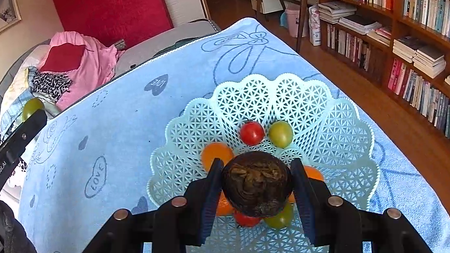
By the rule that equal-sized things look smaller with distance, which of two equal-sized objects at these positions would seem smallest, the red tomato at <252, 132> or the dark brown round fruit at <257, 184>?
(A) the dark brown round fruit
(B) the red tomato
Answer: B
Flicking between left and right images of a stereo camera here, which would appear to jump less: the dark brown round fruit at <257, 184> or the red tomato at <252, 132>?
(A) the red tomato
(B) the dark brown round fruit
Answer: A
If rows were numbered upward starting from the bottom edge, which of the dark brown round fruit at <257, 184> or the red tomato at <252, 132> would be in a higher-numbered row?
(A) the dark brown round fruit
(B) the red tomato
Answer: B
